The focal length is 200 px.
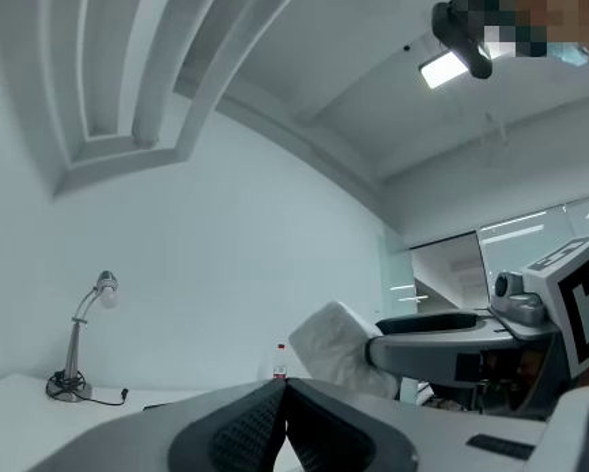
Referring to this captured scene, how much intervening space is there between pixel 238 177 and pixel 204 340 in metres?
0.916

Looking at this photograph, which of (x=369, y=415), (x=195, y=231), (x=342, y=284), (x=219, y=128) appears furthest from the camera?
(x=342, y=284)

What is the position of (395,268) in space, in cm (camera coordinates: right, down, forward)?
(114.5, 33.8, 219.4)

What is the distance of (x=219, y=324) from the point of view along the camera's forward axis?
839 millimetres

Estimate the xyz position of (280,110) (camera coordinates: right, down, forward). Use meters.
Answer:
(-0.126, -1.287, 2.018)

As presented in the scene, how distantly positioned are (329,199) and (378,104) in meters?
1.463

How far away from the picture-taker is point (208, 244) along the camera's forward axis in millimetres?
950

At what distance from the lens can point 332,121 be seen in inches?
95.04

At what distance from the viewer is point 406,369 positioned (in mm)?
111

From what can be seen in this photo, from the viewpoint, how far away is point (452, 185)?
2410 mm

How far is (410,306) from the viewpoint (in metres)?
2.220

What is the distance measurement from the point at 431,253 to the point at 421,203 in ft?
4.937

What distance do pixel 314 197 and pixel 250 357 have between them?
121.6 centimetres

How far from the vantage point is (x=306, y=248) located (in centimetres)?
137.7

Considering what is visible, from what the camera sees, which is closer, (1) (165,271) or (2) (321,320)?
(2) (321,320)

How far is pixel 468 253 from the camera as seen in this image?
3564 mm

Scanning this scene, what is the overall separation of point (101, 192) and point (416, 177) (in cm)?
335.1

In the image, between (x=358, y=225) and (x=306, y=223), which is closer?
(x=306, y=223)

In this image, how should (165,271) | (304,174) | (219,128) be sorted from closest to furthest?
(165,271) → (219,128) → (304,174)

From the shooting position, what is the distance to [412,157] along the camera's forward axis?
2.643 metres

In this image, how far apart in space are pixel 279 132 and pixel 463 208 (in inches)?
92.19

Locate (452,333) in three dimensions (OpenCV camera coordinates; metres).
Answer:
(0.109, 0.061, 0.110)

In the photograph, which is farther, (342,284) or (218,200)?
(342,284)
